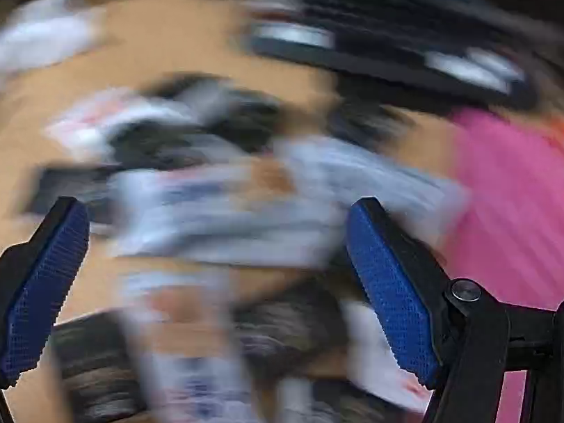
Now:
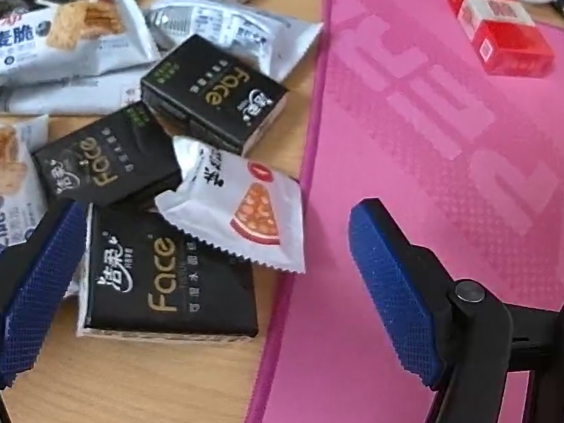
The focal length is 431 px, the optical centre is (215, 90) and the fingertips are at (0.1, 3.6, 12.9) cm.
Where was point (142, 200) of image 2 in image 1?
[330, 359]
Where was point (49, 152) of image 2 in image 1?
[249, 315]
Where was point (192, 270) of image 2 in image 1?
out of view
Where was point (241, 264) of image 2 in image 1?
[409, 413]
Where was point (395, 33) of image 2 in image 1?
[516, 189]
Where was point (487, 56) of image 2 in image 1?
out of view
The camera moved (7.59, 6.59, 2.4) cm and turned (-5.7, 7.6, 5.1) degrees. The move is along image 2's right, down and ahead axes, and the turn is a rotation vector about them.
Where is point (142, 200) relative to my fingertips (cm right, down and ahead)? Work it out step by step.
Match in image 1: (330, 359)
Lens distortion: too large to triangulate
Depth ≈ 18.2 cm
Right of the camera ≈ -3.2 cm
Down from the camera ≈ 4.8 cm
Offset = (right, down, depth) − fingertips = (-3.2, 4.8, 18.2) − (0.1, 3.6, 12.9) = (-3.3, 1.2, 5.3) cm
Between the fingers? no
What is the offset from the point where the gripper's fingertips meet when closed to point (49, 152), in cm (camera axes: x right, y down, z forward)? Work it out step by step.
Match in image 1: (249, 315)
Lens distortion: too large to triangulate
Depth ≈ 19.0 cm
Right of the camera ≈ -7.8 cm
Down from the camera ≈ 2.9 cm
Offset = (right, down, depth) − fingertips = (-7.8, 2.9, 19.0) − (0.1, 3.6, 12.9) = (-7.9, -0.7, 6.1) cm
Between the fingers? no
